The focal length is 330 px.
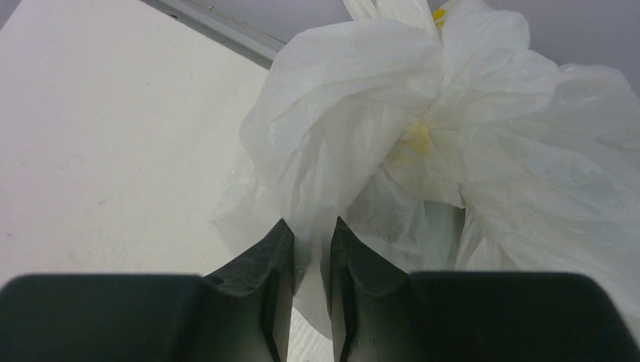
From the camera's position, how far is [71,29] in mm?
338

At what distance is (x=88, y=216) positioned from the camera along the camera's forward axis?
29.1cm

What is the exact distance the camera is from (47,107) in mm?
324

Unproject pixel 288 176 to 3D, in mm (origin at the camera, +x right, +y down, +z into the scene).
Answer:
(-12, -2, 142)

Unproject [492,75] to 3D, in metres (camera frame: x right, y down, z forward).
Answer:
(0.097, -0.059, 0.181)

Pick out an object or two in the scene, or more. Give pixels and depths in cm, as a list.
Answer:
- white plastic bag [453,136]: 19.3 cm

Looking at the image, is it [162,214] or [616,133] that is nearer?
[616,133]

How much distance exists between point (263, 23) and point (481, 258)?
0.270 meters

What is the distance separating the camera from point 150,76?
307 mm

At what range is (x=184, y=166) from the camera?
282mm

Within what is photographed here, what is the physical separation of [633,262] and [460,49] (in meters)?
0.145

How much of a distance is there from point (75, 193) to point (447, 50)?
0.329 meters

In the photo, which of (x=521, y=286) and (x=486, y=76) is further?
(x=486, y=76)

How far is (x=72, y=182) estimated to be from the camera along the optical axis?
30.1 cm

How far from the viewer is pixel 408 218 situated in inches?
8.07

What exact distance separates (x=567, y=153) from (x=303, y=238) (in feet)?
0.527

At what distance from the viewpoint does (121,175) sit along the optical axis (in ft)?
0.960

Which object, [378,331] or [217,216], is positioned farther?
[217,216]
